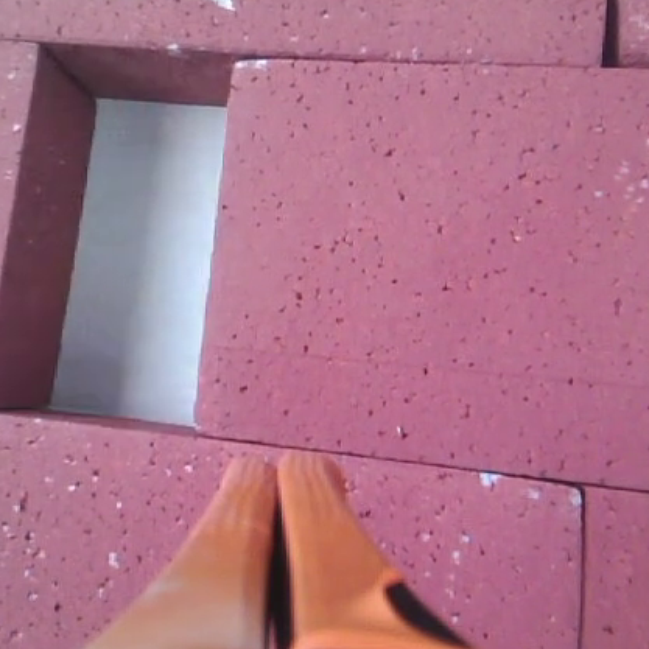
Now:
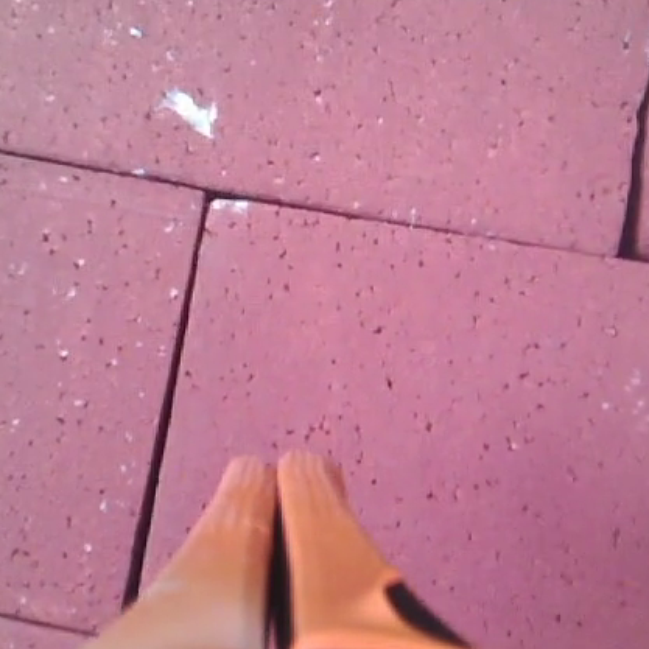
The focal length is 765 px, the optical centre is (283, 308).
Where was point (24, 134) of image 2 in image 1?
[74, 26]
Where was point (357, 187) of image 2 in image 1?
[361, 35]
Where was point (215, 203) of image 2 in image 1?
[239, 63]
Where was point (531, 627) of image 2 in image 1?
[547, 395]
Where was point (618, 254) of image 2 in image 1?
[601, 64]
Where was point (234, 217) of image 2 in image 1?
[255, 72]
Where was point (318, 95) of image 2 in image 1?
out of view
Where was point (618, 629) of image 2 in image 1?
[629, 389]
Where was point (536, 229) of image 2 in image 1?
[522, 51]
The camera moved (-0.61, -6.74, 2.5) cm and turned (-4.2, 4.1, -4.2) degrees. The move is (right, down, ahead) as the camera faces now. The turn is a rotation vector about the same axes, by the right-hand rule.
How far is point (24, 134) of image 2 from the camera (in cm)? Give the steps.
In image 1: (74, 26)
Lens distortion: small
Without the rotation = (74, 26) rotated by (4.2, -4.1, 4.2) degrees = (31, -64)
Shift in y = -64 - 134 = -198 px
Pixels from centre = -64 - 308 = -372 px
Depth = (focal length * move down - pixels from centre * move ahead) / shift = (765 * (-6.74) - (-372) * 2.5) / (-198) = (-5156.1 - (-930)) / (-198) = -4226.1 / (-198) = 21.3 cm
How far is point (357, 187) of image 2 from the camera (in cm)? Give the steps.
In image 1: (361, 35)
Lens distortion: small
Without the rotation = (361, 35) rotated by (4.2, -4.1, 4.2) degrees = (330, -24)
Shift in y = -24 - 187 = -211 px
Pixels from centre = -24 - 308 = -332 px
Depth = (focal length * move down - pixels from centre * move ahead) / shift = (765 * (-6.74) - (-332) * 2.5) / (-211) = (-5156.1 - (-830)) / (-211) = -4326.1 / (-211) = 20.5 cm
